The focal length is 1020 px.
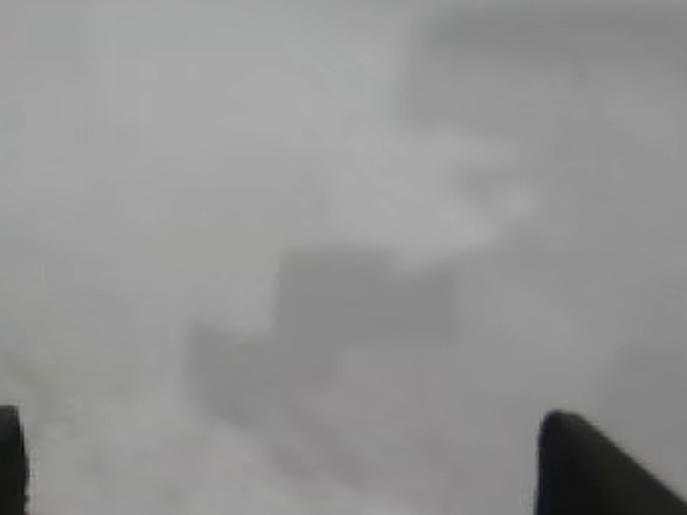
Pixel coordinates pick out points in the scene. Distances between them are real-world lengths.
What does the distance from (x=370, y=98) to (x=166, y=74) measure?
0.049 meters

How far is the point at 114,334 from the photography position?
0.790 ft

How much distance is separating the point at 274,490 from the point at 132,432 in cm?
3.7

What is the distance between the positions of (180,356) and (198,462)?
0.081 feet

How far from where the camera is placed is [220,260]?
0.233 metres

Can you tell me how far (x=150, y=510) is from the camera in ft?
0.792

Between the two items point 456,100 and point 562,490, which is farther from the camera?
point 456,100

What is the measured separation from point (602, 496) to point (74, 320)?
0.549 feet

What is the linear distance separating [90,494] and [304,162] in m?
0.095

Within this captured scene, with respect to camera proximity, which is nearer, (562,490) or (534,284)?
(562,490)

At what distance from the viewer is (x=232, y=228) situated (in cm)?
23.2

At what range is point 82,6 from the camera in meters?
0.239

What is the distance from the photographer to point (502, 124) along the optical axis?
8.50 inches

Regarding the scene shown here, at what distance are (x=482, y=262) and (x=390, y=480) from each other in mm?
52

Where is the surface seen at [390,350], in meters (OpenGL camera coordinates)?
(0.010, -0.020, -0.225)

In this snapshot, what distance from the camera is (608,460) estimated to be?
0.110 meters

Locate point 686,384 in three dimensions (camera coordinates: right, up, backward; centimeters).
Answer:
(6.8, -2.5, -21.0)

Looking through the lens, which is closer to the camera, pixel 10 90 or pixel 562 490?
pixel 562 490

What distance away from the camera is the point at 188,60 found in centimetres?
23.2

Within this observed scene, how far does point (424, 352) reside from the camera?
0.731 ft

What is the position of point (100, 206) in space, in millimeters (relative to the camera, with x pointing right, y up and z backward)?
(-58, 12, -240)
